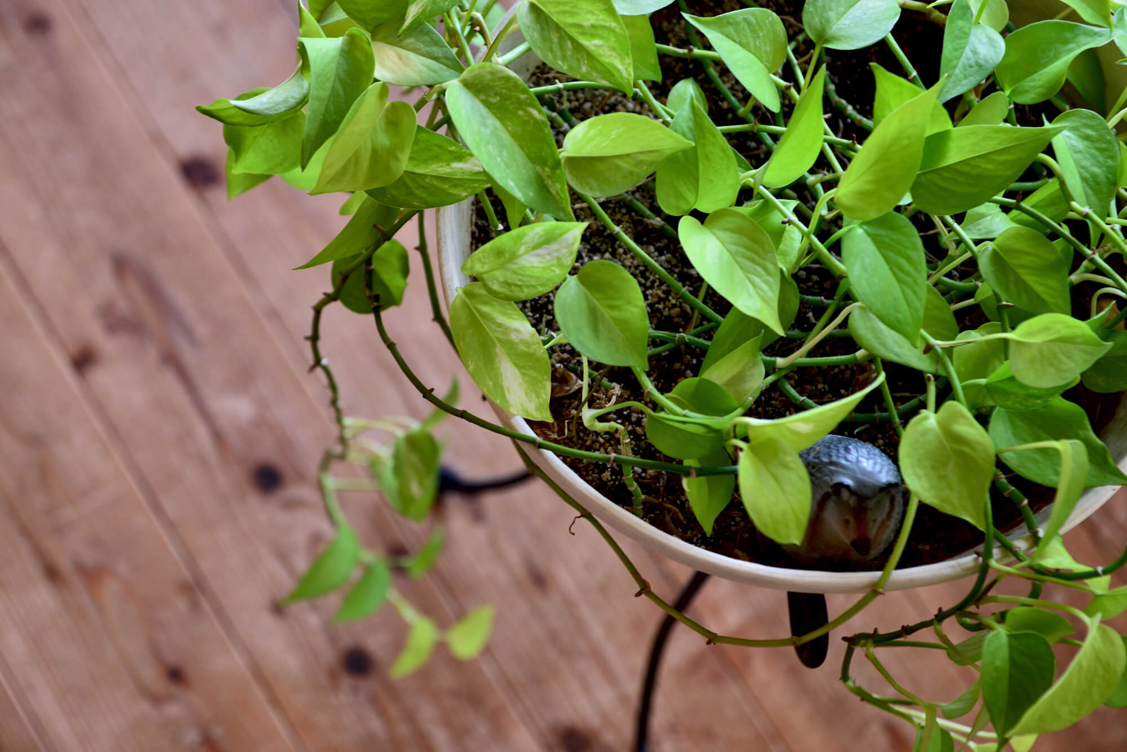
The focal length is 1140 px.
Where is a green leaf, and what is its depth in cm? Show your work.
Pixel: (509, 136)
Endpoints: (465, 70), (564, 218)
Size in pixels = sqrt((564 - 465)**2 + (218 - 70)**2) = 178 px
Actual size ~ 8.0 cm
Depth = focal length * actual size / size in pixels = 1140 * 8.0 / 178 = 51.2 cm
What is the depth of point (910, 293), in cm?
51.1
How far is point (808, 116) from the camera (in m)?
0.516
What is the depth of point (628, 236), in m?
0.709
